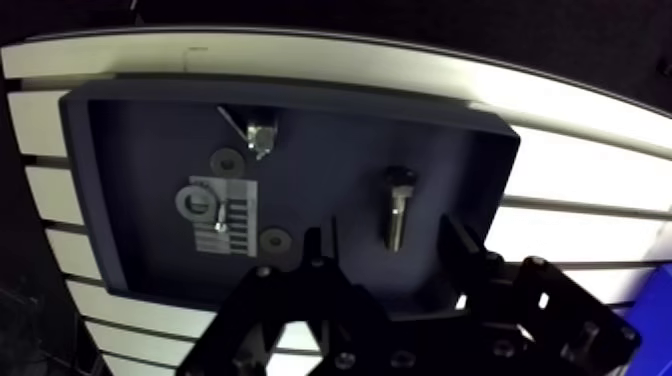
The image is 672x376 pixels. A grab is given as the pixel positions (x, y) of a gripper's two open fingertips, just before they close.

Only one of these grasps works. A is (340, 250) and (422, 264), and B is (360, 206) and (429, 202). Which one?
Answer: B

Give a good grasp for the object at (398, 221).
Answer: [[364, 207], [425, 212]]

